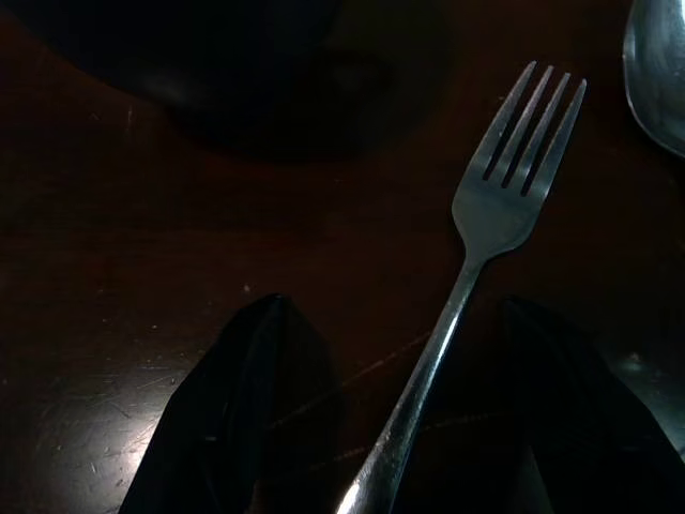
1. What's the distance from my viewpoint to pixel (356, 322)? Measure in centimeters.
about 10.4 centimeters
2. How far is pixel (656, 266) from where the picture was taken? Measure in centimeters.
about 11.2 centimeters
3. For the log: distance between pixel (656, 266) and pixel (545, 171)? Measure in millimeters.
about 37 millimeters
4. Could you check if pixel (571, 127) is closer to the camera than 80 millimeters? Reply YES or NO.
NO
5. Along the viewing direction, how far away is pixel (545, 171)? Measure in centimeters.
about 12.0 centimeters
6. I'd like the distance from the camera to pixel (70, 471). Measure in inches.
about 3.6 inches
